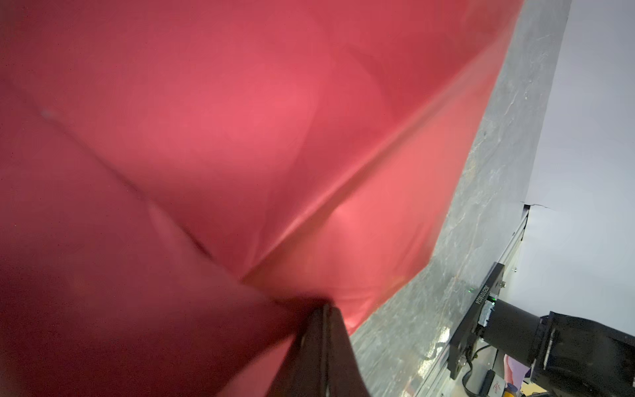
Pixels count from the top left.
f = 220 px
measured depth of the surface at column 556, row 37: 31.8 cm.
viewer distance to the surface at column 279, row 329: 7.8 cm.
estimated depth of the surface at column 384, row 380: 15.9 cm.
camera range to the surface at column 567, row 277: 50.7 cm.
